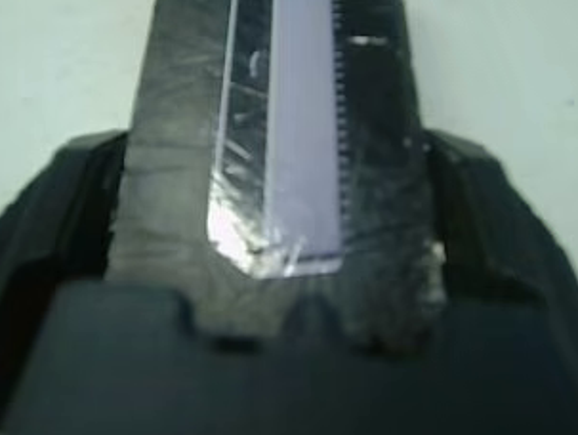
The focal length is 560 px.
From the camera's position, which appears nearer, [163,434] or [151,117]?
[163,434]

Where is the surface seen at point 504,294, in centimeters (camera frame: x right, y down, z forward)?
(2.9, 1.0, 7.8)

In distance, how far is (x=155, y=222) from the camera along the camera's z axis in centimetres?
8.4

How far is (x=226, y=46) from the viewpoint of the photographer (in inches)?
4.06

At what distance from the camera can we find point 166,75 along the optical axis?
99mm

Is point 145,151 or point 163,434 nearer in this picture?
point 163,434

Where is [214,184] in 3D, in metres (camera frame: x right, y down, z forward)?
(-0.012, -0.005, 0.088)

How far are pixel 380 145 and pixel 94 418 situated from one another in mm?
64

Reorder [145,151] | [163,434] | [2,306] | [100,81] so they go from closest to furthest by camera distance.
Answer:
[163,434] → [2,306] → [145,151] → [100,81]

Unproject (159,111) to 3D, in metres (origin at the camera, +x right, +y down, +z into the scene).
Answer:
(-0.022, -0.018, 0.095)

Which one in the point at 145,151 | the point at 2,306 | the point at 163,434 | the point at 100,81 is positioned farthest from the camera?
the point at 100,81

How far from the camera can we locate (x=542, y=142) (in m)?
0.143

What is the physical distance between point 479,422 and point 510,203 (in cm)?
4.8

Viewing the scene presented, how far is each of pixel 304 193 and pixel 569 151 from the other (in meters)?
0.088

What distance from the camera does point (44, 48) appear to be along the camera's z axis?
0.454 ft

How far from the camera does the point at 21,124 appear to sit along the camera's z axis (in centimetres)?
12.6

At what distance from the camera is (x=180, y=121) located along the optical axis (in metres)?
0.094

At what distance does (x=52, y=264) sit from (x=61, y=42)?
0.286ft

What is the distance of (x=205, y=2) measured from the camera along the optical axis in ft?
0.356

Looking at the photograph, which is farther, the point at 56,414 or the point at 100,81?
the point at 100,81

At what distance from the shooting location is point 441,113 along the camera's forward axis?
14.4 cm

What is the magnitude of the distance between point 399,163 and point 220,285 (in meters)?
0.036

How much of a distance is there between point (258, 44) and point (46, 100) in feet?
0.192
